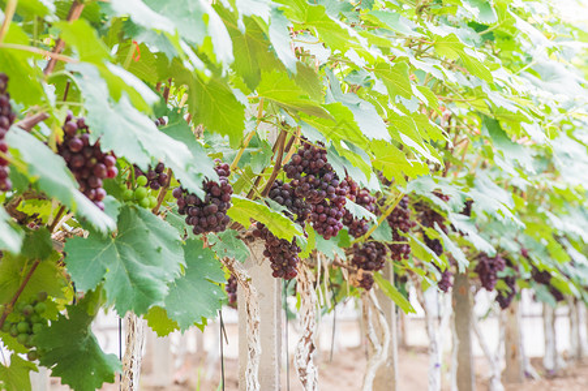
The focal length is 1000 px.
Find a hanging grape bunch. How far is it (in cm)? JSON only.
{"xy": [318, 188], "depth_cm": 169.8}
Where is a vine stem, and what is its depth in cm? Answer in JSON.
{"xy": [381, 219], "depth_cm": 219.0}
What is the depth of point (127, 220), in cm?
139.1
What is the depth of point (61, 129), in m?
1.273
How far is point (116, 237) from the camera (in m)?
1.367
